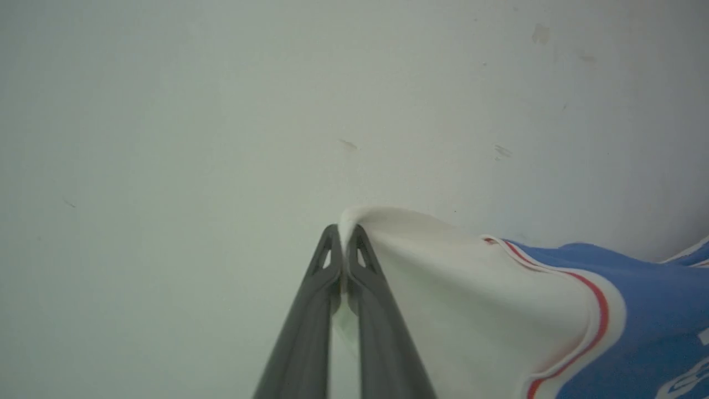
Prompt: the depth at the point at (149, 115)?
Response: 10.2 in

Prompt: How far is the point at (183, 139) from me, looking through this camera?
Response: 10.4 in

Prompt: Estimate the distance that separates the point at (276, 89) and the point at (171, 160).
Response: 4.9 in

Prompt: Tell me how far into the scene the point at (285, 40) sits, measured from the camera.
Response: 10.4 in

